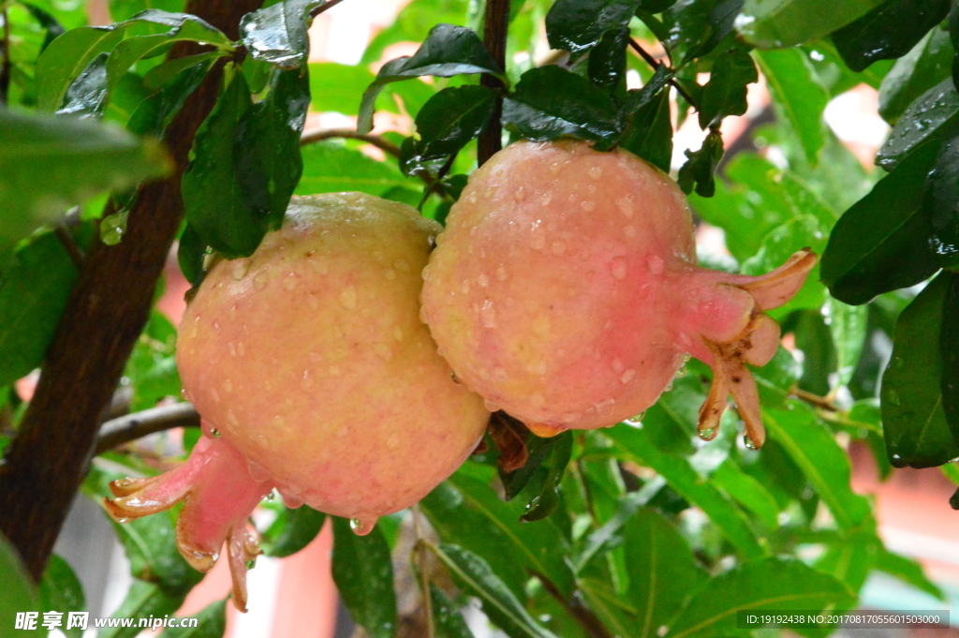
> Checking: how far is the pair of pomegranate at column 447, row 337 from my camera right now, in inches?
13.3 inches.
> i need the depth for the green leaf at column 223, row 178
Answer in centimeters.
34.7 centimeters.
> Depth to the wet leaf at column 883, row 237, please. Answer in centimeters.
37.3 centimeters.
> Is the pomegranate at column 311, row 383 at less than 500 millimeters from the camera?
Yep.
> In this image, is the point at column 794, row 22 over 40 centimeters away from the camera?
Nope.
